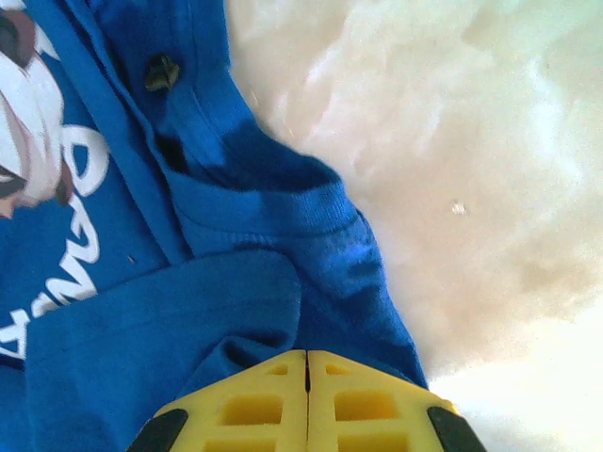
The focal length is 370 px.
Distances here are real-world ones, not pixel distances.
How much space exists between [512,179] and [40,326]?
205 millimetres

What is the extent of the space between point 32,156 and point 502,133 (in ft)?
0.63

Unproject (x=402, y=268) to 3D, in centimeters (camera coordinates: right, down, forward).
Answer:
(3.6, 1.4, 13.3)

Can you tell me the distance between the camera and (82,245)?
0.16 m

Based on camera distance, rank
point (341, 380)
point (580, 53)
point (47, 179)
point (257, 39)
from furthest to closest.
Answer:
1. point (47, 179)
2. point (257, 39)
3. point (580, 53)
4. point (341, 380)

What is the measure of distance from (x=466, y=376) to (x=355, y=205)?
72mm

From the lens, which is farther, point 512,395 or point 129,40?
point 129,40

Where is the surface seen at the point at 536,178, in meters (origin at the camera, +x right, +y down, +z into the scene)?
(0.075, -0.016, 0.117)

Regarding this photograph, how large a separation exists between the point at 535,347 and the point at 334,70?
11.8 cm

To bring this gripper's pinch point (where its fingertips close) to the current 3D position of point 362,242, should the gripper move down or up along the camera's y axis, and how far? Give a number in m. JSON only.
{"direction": "up", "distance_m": 0.031}

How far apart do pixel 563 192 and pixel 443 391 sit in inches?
3.09

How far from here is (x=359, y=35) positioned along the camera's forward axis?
0.13m

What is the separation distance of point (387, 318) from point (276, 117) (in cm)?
8.5

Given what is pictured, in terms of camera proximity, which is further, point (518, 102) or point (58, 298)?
point (58, 298)

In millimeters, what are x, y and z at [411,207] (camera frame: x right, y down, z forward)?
(38, -8, 130)

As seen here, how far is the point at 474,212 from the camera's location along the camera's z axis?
0.406 feet

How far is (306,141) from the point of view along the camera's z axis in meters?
0.14

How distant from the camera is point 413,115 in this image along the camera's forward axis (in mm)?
127

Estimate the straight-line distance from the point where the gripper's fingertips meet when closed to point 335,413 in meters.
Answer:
0.03

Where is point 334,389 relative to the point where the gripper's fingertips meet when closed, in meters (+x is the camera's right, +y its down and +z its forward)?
(0.006, -0.005, -0.023)

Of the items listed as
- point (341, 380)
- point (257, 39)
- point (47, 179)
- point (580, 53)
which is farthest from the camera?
point (47, 179)

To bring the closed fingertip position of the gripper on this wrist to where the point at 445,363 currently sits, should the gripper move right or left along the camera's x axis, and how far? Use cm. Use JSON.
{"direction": "right", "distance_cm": 5.0}

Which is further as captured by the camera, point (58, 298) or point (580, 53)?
point (58, 298)

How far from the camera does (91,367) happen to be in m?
0.16

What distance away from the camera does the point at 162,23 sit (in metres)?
0.14

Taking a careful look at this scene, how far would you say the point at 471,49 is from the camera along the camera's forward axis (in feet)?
0.39

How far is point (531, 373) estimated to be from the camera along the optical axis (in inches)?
4.83
